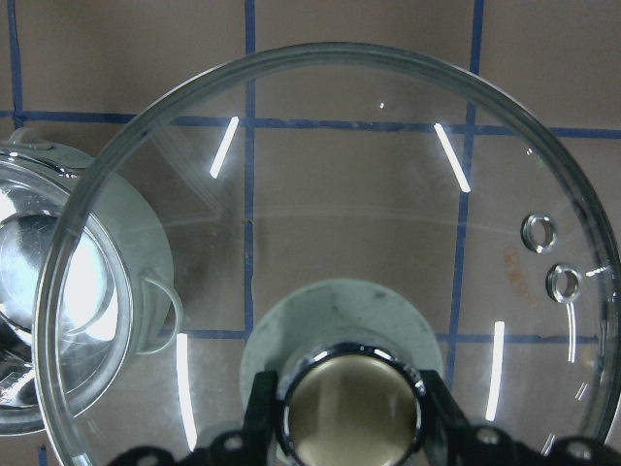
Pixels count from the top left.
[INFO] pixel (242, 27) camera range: 45.9cm
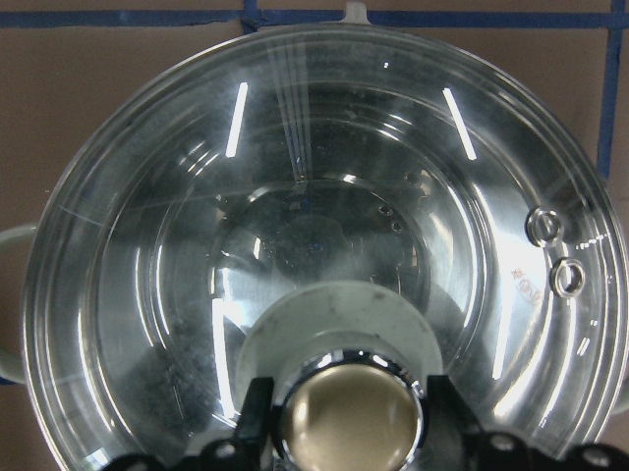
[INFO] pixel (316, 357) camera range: 12.6cm
